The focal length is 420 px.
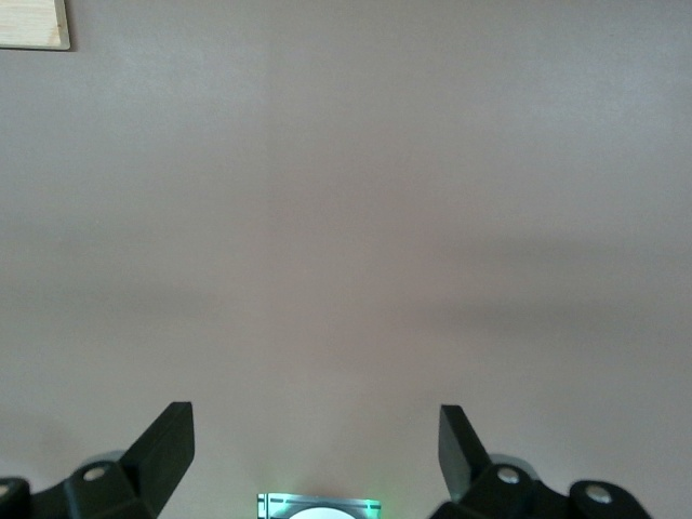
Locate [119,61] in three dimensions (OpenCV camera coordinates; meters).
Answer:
(-0.268, -0.234, 0.485)

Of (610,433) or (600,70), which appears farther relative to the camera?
(610,433)

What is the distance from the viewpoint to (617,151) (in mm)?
499

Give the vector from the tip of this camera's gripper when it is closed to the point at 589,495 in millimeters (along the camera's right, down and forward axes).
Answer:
(66, -6, -69)

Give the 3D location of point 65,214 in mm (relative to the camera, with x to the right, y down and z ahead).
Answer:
(-369, -61, 539)

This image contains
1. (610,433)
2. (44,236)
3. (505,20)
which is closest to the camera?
(505,20)

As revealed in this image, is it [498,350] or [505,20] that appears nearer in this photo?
[505,20]

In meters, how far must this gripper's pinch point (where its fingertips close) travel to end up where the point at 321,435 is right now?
0.506

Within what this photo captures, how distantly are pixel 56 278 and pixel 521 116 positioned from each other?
0.637m

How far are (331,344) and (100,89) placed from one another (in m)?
0.430

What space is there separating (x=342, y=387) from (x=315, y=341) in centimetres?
8.3

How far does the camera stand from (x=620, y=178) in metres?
0.508

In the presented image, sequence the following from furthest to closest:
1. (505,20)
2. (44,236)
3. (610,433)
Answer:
(610,433)
(44,236)
(505,20)

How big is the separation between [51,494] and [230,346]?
495mm

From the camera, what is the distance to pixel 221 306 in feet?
1.873

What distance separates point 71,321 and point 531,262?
63.3 cm

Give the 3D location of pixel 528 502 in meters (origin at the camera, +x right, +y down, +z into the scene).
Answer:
(0.042, 0.056, 0.096)

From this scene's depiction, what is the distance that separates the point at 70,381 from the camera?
61.1 cm

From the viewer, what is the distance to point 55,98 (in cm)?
49.9

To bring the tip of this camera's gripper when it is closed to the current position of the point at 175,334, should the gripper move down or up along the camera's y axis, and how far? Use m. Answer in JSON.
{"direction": "down", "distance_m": 0.043}

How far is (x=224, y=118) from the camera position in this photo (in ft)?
1.641

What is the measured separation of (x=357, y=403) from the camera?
60.9 cm

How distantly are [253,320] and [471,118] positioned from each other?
382 mm

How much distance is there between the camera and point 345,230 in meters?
0.536

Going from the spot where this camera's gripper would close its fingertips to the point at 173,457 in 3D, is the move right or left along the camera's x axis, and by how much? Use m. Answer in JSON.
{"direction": "left", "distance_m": 0.045}

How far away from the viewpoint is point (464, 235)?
53.4cm

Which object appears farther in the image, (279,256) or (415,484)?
(415,484)
